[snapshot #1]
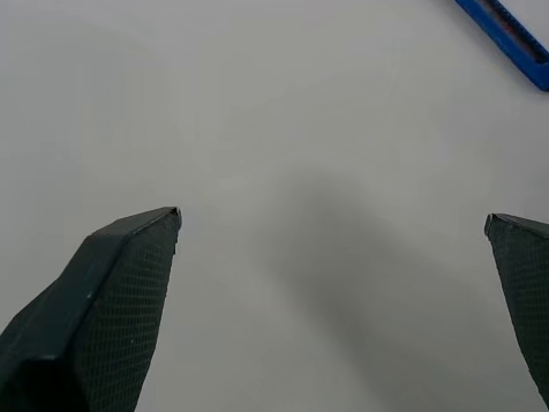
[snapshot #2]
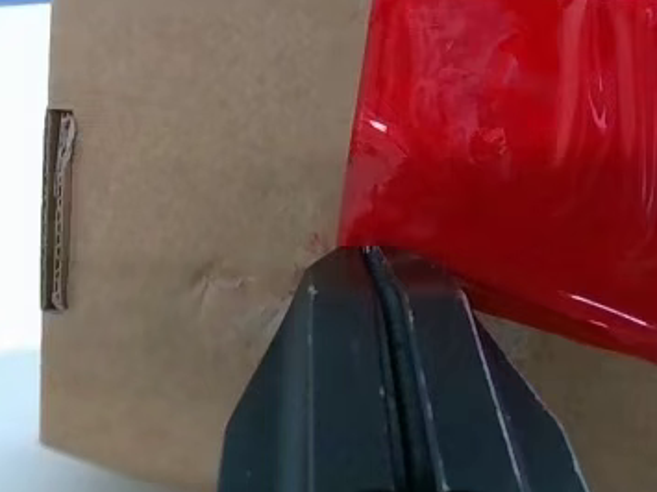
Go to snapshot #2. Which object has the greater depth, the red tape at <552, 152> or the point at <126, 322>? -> the point at <126, 322>
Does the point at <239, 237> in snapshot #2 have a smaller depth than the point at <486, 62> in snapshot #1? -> yes
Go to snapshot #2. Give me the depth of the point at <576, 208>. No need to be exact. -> 0.09 meters
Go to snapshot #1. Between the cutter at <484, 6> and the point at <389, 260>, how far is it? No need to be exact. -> 0.12 meters
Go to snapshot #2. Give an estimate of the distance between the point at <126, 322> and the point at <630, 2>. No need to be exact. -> 0.08 meters
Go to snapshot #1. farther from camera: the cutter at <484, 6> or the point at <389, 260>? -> the cutter at <484, 6>
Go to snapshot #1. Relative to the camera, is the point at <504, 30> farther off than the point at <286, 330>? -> yes
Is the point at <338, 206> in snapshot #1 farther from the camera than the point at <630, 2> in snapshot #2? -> yes
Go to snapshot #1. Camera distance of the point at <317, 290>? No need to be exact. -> 0.13 meters
